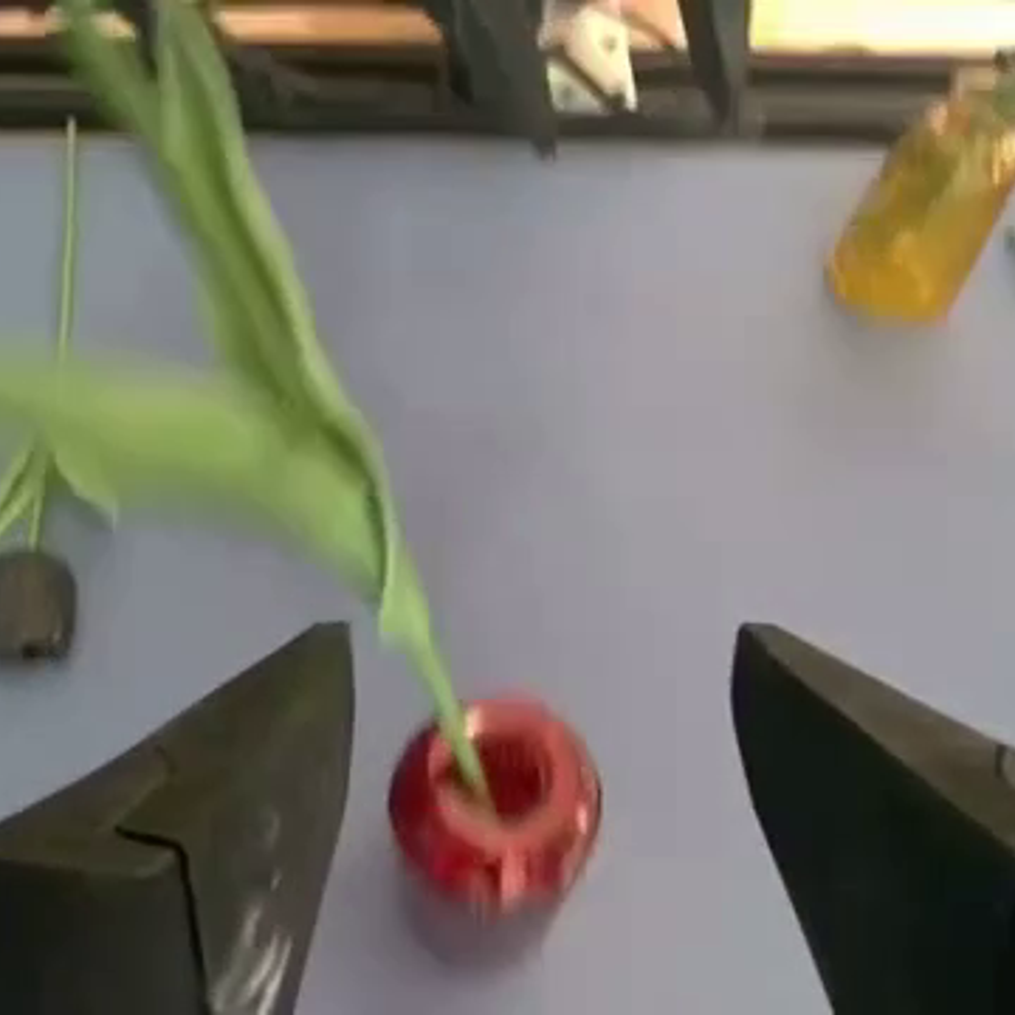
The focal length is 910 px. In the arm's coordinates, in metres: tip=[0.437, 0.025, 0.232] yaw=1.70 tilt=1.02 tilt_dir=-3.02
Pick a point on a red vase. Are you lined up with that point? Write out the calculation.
Red vase: at (491, 861)
Going straight down, the gripper lands at: (504, 917)
Error right in the picture ≈ -0.004 m
Error up in the picture ≈ 0.010 m
Picture right, in the arm's axes = (cos(yaw), sin(yaw)) = (cos(1.70), sin(1.70)) = (-0.129, 0.992)
Picture up, in the arm's axes = (-sin(yaw), cos(yaw)) = (-0.992, -0.129)
Move = error right * picture right + error up * picture up = -0.004 * (-0.129, 0.992) + 0.010 * (-0.992, -0.129) = (-0.009, -0.005) m
Target = tip + move = (0.437, 0.025) + (-0.009, -0.005) = (0.428, 0.020) m
Distance to move = sqrt((-0.009)^2 + (-0.005)^2) = 0.010 m
Lined up (within 0.02 m)? 0.010 < 0.02, so yes
